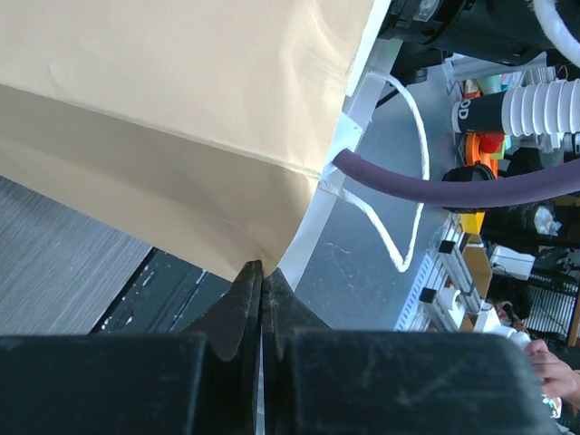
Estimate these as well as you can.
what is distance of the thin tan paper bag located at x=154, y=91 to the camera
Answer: about 10.9 centimetres
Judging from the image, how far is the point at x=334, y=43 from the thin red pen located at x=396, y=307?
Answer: not in frame
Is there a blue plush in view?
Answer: no
